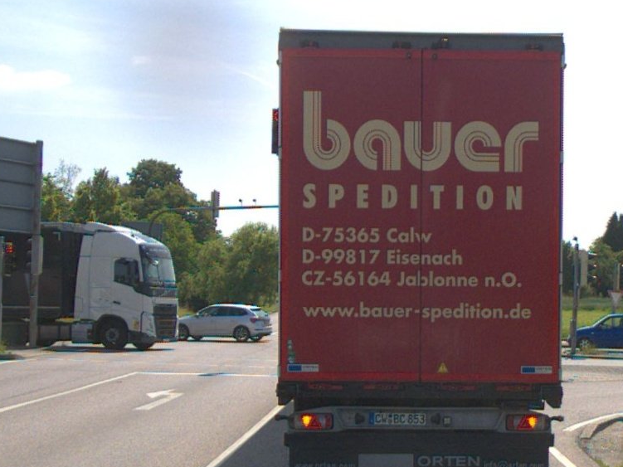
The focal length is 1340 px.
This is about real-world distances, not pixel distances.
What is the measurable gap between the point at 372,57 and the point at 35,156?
33589 millimetres

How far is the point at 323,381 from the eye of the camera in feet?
39.6

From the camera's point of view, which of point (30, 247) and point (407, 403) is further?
point (30, 247)

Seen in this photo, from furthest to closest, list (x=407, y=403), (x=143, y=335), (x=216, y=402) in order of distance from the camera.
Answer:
(x=143, y=335), (x=216, y=402), (x=407, y=403)

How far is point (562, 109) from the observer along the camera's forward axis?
11842 millimetres

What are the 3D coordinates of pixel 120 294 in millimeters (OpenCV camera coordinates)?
(-6219, 1937, 44624)

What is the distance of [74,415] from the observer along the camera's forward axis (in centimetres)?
1949

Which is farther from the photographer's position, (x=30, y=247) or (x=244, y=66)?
(x=30, y=247)

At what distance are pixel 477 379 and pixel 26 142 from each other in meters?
33.7

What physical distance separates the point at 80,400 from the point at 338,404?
11.1 metres

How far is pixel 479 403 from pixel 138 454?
12.7 feet

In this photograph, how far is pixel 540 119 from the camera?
11838mm

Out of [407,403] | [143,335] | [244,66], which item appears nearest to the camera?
[244,66]

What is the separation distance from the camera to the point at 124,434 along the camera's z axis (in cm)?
1678

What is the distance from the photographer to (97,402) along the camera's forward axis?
22342 mm

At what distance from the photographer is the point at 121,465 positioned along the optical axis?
13.5 m

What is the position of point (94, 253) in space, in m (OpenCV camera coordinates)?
(-7.14, 0.65, 45.09)

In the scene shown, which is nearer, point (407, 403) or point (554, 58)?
point (554, 58)

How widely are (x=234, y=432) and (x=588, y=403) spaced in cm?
874

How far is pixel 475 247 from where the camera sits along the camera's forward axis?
11963 mm

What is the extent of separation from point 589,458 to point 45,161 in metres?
31.9

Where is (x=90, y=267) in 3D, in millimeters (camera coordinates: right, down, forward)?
(-7292, 1095, 45119)

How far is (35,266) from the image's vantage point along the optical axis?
43.9 metres
